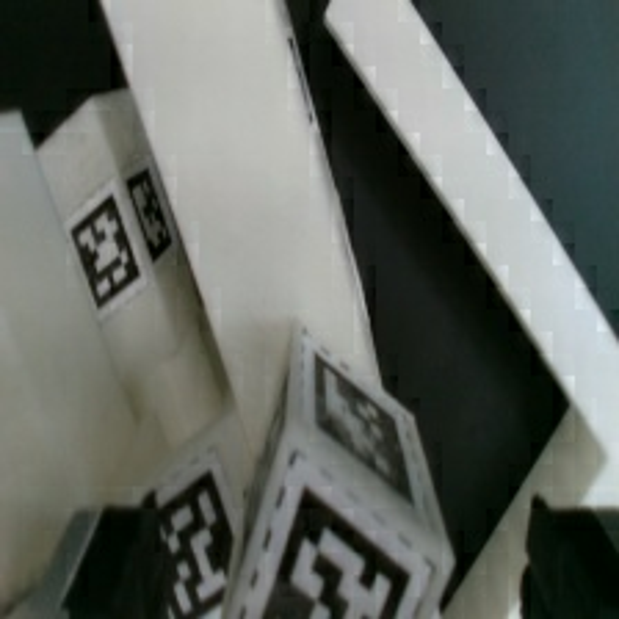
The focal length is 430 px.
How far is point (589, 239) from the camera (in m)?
0.19
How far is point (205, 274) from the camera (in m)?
0.10
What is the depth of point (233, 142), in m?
0.09
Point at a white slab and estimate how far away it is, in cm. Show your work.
Position in the image: (255, 205)
Opposite edges: (180, 225), (326, 176)
Span in the image = sqrt((326 - 180)^2 + (225 - 176)^2) = 154 px
Physical span ≈ 3.3 cm
Distance = focal length * physical span / span in the image = 430 * 3.3 / 154 = 9.2 cm
